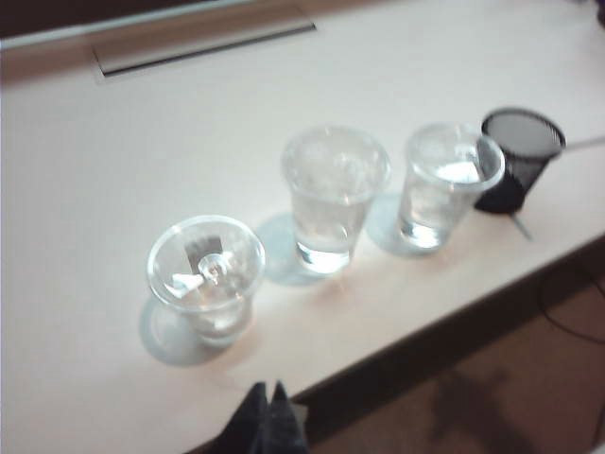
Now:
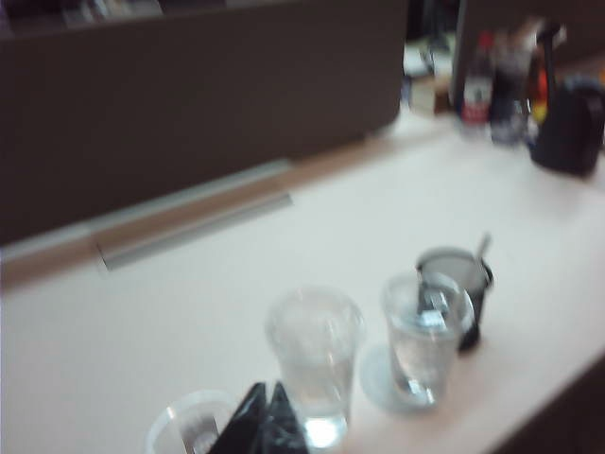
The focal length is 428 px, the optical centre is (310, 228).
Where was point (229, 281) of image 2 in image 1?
[238, 109]
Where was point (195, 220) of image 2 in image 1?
[201, 34]
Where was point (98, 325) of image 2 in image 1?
[97, 140]
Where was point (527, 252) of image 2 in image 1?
[566, 116]
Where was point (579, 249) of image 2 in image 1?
out of view
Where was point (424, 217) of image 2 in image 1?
[463, 62]
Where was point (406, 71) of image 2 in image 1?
out of view
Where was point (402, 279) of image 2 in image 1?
[434, 129]
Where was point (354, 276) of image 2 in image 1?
[374, 121]
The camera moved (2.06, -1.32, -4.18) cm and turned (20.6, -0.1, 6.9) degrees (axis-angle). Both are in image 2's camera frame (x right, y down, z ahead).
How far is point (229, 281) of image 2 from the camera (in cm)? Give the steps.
Same point in image 1: (238, 109)
Lens distortion: small
Without the rotation = (238, 109) rotated by (-20.6, 0.1, -6.9) degrees = (237, 275)
Disparity in x = 237 − 229 = 8 px, too small to triangulate
Depth by eye ≈ 70.3 cm
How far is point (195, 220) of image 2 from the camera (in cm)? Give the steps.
Same point in image 1: (201, 34)
Lens distortion: small
Without the rotation = (201, 34) rotated by (-20.6, 0.1, -6.9) degrees = (199, 212)
Disparity in y = 212 − 220 = -8 px, too small to triangulate
Depth by eye ≈ 86.2 cm
